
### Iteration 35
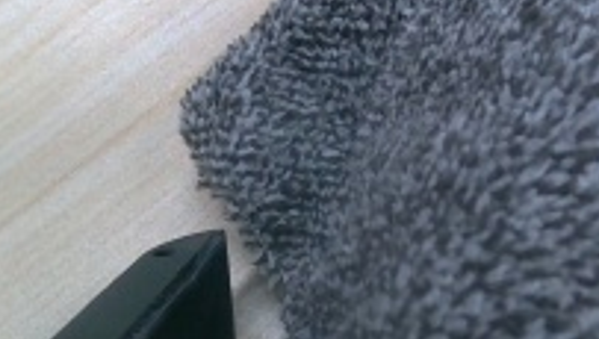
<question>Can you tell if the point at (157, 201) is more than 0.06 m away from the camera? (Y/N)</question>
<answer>Y</answer>
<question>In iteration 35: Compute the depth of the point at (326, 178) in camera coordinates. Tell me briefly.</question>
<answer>0.094 m from the camera.</answer>
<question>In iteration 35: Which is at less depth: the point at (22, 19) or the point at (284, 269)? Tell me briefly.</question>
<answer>Going with the point at (284, 269).</answer>

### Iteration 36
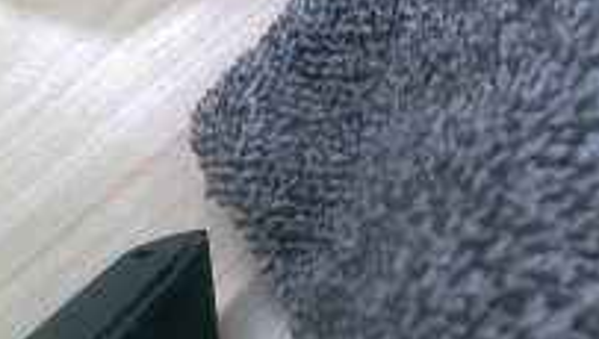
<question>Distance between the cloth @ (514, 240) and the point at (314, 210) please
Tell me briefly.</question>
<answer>Straight line: 0.049 m.</answer>
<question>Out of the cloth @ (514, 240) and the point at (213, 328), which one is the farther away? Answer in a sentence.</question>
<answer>It's the point at (213, 328).</answer>
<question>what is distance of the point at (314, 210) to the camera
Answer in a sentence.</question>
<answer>That's 0.094 m.</answer>
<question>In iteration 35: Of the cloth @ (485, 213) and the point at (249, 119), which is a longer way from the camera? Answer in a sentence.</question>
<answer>The point at (249, 119) is further.</answer>
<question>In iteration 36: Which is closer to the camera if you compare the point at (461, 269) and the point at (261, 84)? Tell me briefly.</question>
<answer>Closer: the point at (461, 269)</answer>
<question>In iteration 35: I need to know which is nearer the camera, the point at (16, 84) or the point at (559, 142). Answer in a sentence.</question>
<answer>I'd say the point at (559, 142).</answer>
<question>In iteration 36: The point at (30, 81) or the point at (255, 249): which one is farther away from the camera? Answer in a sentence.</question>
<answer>I think the point at (30, 81).</answer>
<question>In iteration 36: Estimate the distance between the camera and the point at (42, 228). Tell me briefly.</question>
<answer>Roughly 0.124 m.</answer>
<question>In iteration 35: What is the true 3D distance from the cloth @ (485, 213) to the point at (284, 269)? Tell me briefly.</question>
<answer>approx 0.045 m</answer>
